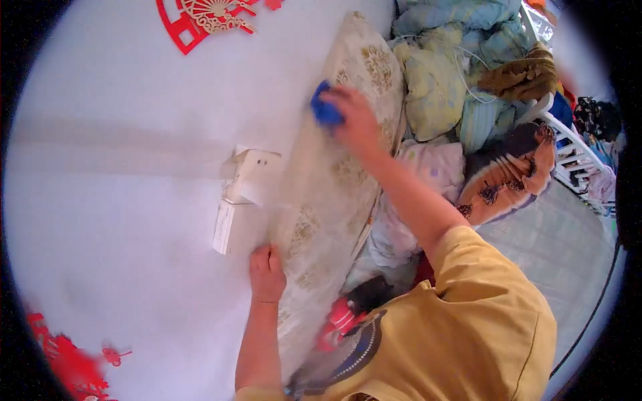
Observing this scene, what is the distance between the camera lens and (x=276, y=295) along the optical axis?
42.4 cm

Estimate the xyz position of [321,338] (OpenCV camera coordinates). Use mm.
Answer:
(18, 683, 833)

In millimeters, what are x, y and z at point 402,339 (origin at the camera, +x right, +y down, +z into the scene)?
(105, 173, 193)

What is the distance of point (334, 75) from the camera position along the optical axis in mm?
378

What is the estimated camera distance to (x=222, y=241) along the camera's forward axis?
30.1cm

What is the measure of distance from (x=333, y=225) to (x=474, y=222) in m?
0.464

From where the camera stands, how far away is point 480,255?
0.199 m

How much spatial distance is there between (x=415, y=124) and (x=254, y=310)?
31.17 inches

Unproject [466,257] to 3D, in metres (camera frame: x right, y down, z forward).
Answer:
(0.198, 0.078, 0.212)

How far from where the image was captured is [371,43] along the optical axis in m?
0.397

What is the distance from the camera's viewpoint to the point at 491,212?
1.594 ft

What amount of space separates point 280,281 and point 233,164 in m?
0.287

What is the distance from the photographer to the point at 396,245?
0.829 meters

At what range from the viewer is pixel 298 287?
543 millimetres

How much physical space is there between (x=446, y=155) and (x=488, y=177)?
0.689 feet

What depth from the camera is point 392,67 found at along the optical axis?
498 mm
